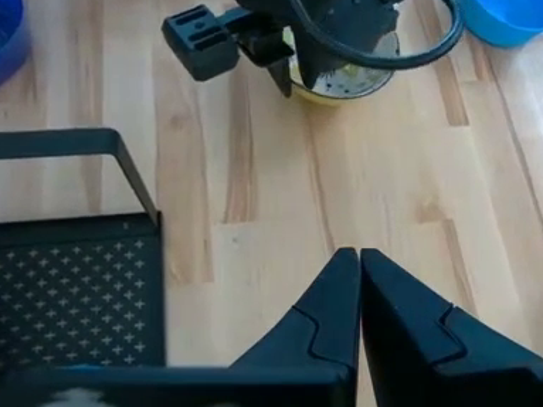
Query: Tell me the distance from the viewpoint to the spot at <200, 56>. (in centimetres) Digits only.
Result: 29.9
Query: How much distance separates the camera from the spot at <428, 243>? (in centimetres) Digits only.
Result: 40.7
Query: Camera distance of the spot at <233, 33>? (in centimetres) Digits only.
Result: 32.0
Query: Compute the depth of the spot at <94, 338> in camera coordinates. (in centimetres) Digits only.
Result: 36.6
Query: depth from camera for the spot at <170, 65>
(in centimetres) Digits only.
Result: 45.3
